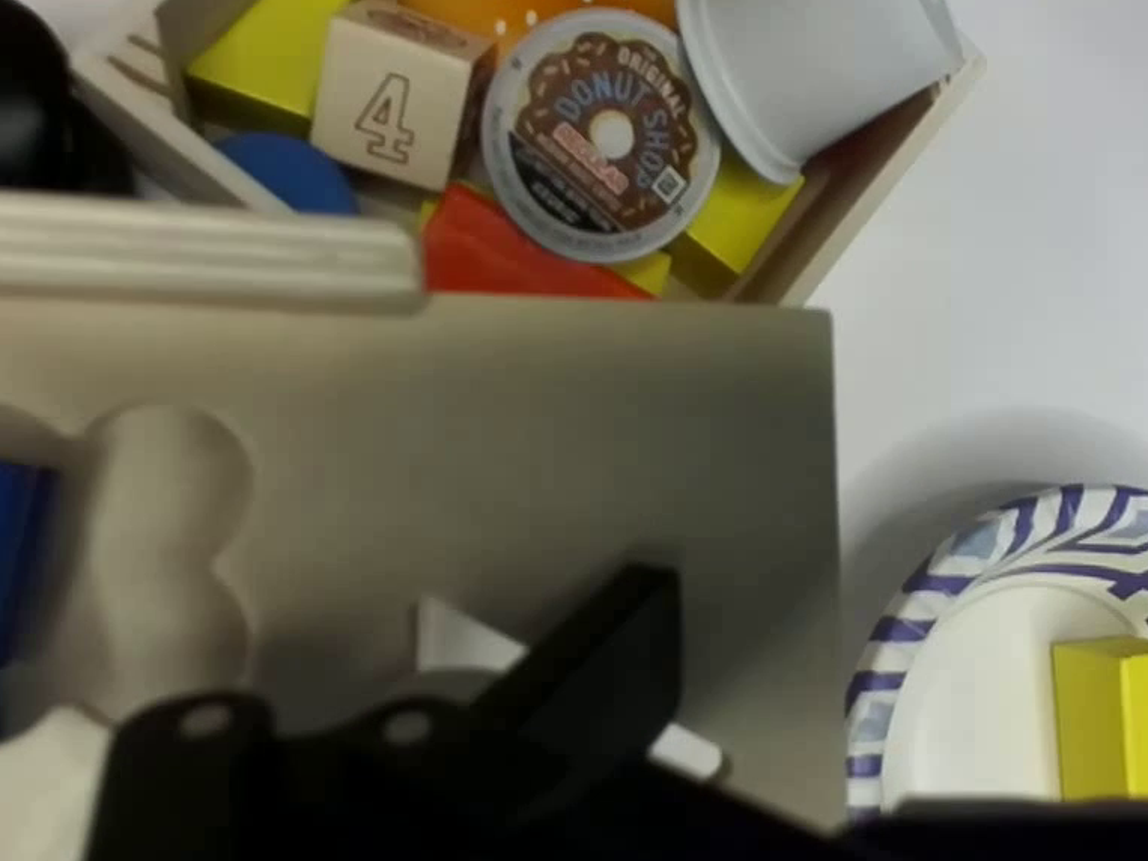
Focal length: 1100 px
> How wide does the lid near [599, 137] measure?
I'd estimate 4.5 cm.
> What is the distance between the lid near [599, 137] and the patterned plate near [1121, 544], measured point to point?
Somewhere around 17.6 cm.
> Compare the depth of the lid near [599, 137] and the patterned plate. Which is farther?
The patterned plate, I'd say.
